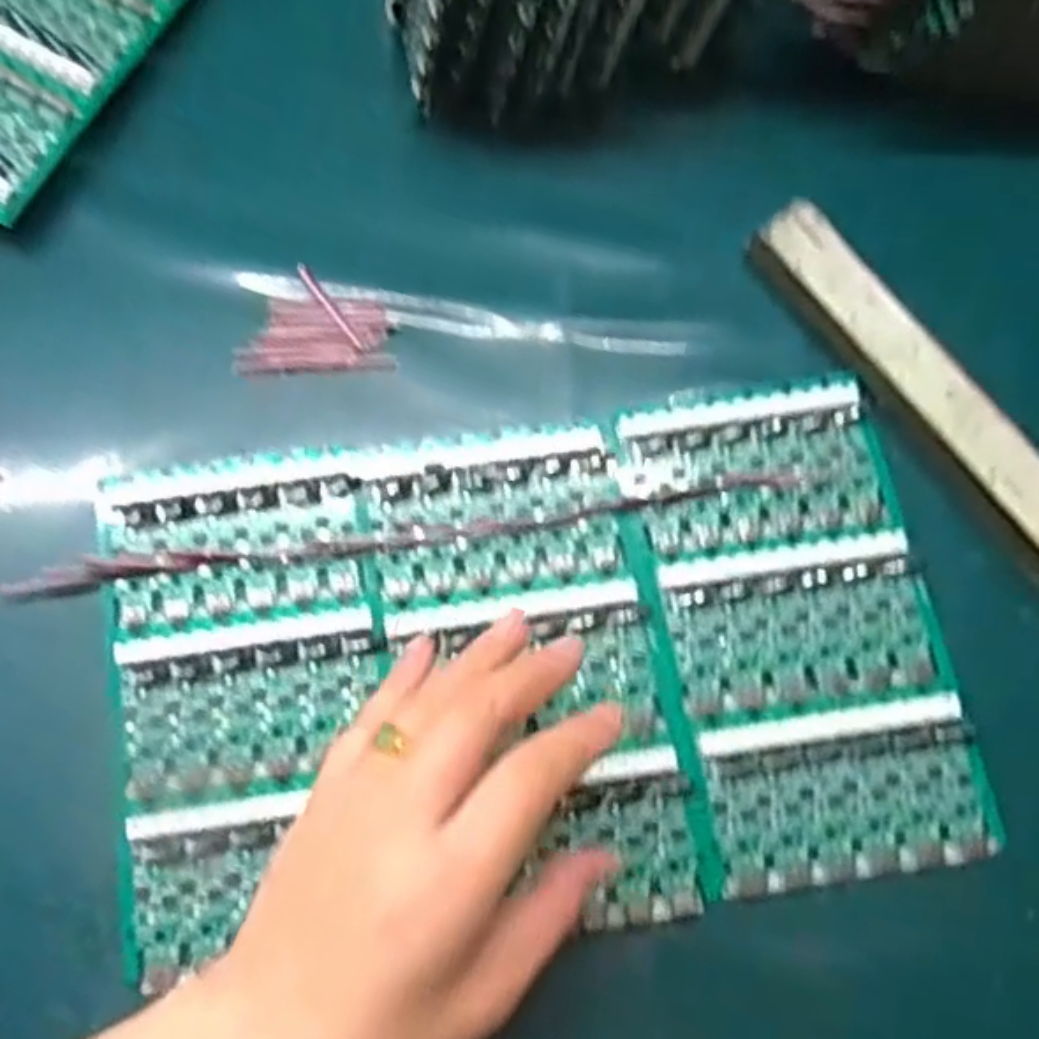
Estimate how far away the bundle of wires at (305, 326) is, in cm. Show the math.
Edges: (234, 356), (394, 357)
Actual span ≈ 6.8 cm
Apparent span = √((394 - 234)² + (357 - 356)²) = 160 px
Focal length ≈ 1010 px
Depth = focal length × actual span / apparent span = 1010 × 6.8 / 160 = 42.9 cm
